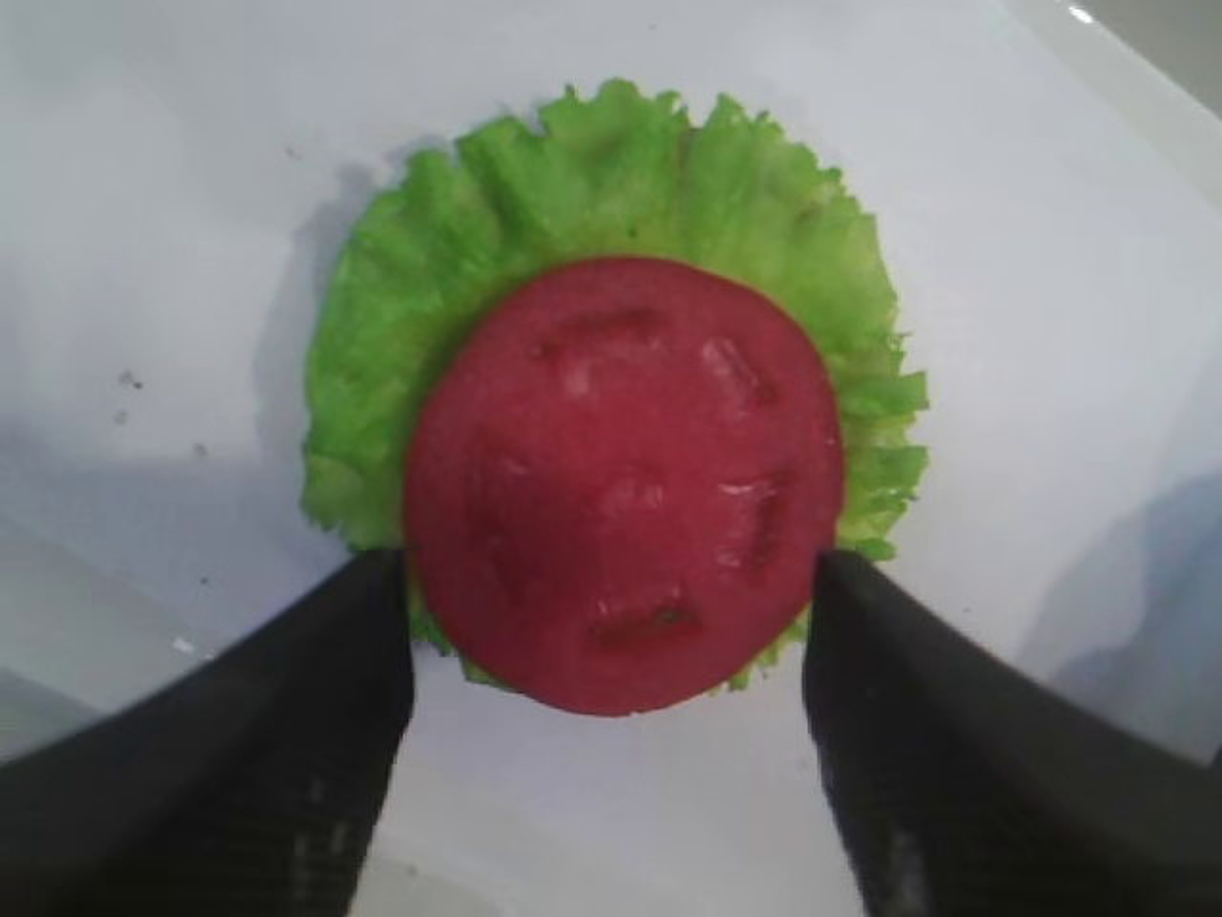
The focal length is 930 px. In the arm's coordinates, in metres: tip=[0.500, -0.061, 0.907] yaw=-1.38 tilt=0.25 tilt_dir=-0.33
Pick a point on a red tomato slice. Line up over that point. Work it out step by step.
Red tomato slice: pixel (621, 488)
Going straight down, the gripper lands at: (585, 543)
Error right in the picture ≈ 0.006 m
Error up in the picture ≈ 0.010 m
Picture right, in the arm's axes = (cos(yaw), sin(yaw)) = (cos(-1.38), sin(-1.38)) = (0.190, -0.982)
Picture up, in the arm's axes = (-sin(yaw), cos(yaw)) = (0.982, 0.190)
Move = error right * picture right + error up * picture up = 0.006 * (0.190, -0.982) + 0.010 * (0.982, 0.190) = (0.011, -0.004) m
Goal = tip + move = (0.500, -0.061) + (0.011, -0.004) = (0.511, -0.065) m
Distance to move = sqrt(0.011^2 + (-0.004)^2) = 0.012 m
Lined up before the move (within 0.02 m)? 0.012 < 0.02, so yes
